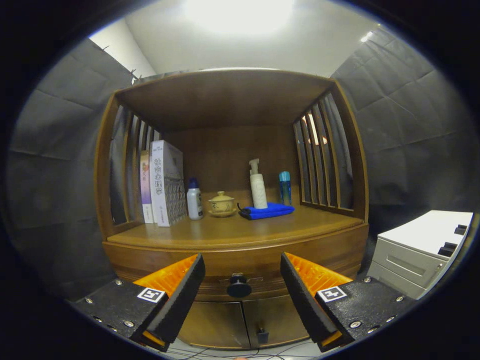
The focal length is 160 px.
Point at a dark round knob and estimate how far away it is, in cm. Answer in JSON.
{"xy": [239, 286], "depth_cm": 19.0}
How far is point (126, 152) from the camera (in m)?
0.328
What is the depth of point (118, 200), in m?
0.314
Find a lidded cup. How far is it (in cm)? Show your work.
Location: (221, 203)
Endpoints: (209, 205), (235, 203)
Size in pixels = √((235 − 209)² + (205 − 203)²) = 26 px
Real size ≈ 7.8 cm
Distance from the camera = focal length × real size / size in pixels = 160 × 7.8 / 26 = 48.0 cm
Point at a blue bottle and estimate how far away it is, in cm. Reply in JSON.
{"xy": [284, 187], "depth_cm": 51.2}
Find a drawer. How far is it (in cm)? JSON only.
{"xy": [238, 260], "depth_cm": 23.7}
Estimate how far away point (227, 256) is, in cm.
23.7
